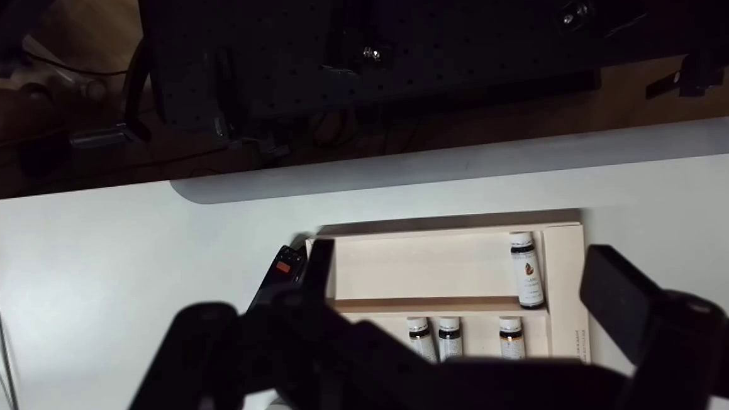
<question>Guess how far the light-wood tray @ (423, 267) is from the lens.
[A] 1368 mm
[B] 508 mm
[C] 834 mm
[D] 2244 mm</question>
<answer>B</answer>
<question>In three-dimensional space, how far apart are the lone vial @ (528, 273) and pixel (534, 148)?
[A] 22 mm
[B] 40 mm
[C] 128 mm
[D] 71 mm</question>
<answer>C</answer>
<question>Depth to the lone vial @ (528, 273), please.
[A] 950 mm
[B] 4070 mm
[C] 459 mm
[D] 1966 mm</question>
<answer>C</answer>
<question>From the camera, how far is pixel (682, 77)?
[A] 453 mm
[B] 979 mm</question>
<answer>A</answer>
<question>need distance the light-wood tray @ (423, 267) to pixel (465, 263)
[A] 100 mm
[B] 46 mm</question>
<answer>B</answer>
<question>Determine whether the black stapler @ (278, 273) is located at a distance greater than 400 mm from the camera.
[A] No
[B] Yes</question>
<answer>B</answer>
<question>Note to self: check how much farther pixel (175, 189) is from the camera than pixel (465, 263).
[A] 87 mm
[B] 53 mm</question>
<answer>A</answer>
<question>What is the distance between the camera and pixel (520, 70)?
[A] 455 mm
[B] 779 mm</question>
<answer>A</answer>
